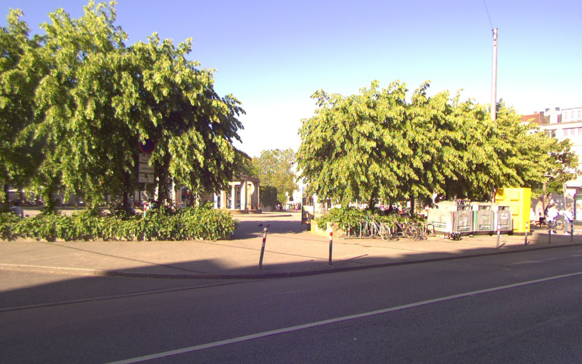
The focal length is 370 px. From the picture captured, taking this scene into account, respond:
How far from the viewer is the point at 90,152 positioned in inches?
509

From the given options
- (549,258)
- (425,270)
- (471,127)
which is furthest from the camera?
(471,127)

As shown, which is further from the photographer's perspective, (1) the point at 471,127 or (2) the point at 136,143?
(1) the point at 471,127

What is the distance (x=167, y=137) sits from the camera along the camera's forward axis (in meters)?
13.2

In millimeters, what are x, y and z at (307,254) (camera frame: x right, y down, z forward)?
(495, 2075, 10844)

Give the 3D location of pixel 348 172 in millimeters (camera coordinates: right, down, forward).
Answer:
(2743, -402, 17667)

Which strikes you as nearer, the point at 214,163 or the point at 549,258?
the point at 549,258

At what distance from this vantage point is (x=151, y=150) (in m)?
13.1

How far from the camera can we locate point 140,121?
12374 mm

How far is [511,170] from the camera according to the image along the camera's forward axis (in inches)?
778

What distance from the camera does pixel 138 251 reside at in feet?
33.9

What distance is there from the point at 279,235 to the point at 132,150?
652 cm

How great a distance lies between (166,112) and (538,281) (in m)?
11.5

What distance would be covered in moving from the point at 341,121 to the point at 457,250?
279 inches

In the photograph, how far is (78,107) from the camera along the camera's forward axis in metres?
11.5

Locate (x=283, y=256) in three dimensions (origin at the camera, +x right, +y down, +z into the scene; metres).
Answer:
(-0.21, 2.03, 10.27)

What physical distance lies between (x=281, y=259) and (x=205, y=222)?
4.96 meters

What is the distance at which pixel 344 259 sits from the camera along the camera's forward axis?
992 centimetres

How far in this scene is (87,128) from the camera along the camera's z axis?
38.5ft

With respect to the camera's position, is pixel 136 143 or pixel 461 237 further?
pixel 461 237

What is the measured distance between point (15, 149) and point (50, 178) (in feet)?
4.40

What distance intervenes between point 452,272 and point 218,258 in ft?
18.9

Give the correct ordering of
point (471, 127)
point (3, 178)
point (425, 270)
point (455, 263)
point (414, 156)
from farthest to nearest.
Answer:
point (471, 127), point (414, 156), point (3, 178), point (455, 263), point (425, 270)
